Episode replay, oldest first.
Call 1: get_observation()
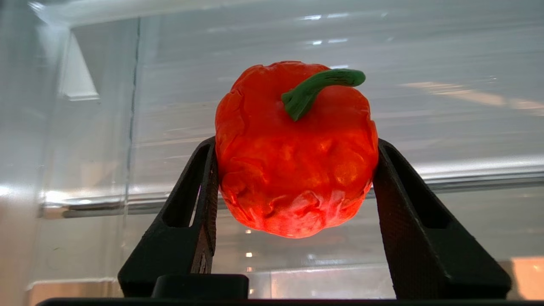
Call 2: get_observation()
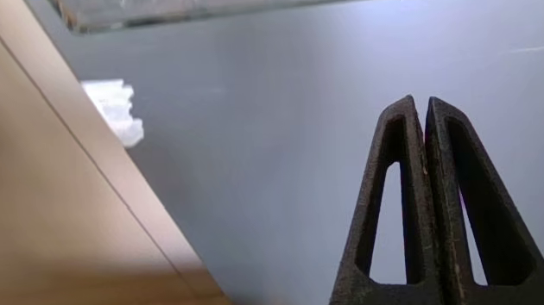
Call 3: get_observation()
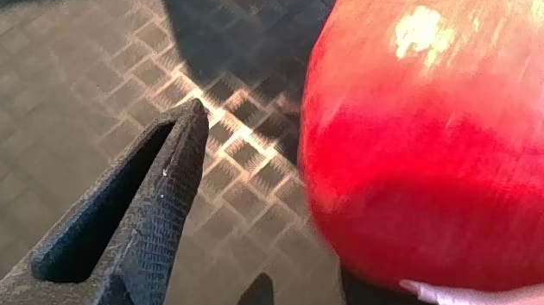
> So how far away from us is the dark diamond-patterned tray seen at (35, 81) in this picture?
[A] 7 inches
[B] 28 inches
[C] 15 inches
[A]
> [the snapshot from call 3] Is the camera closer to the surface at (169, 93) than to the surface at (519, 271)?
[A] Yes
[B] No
[B]
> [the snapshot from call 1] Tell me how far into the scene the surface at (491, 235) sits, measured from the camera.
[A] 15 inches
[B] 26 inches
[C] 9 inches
[C]
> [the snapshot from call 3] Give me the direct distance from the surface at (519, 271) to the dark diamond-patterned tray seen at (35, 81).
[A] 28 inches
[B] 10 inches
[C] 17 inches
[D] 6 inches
[D]
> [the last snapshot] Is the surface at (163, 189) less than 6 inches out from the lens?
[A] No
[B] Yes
[B]
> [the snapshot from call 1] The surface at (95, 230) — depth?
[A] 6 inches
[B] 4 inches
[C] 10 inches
[C]
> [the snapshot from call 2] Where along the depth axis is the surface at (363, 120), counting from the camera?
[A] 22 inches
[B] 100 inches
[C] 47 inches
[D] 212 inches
[A]
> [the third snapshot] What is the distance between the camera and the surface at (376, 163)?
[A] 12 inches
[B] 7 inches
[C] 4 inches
[C]
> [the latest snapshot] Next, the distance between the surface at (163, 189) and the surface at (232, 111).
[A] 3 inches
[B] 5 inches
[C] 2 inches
[A]
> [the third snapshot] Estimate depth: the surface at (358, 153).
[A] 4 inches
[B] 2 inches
[A]
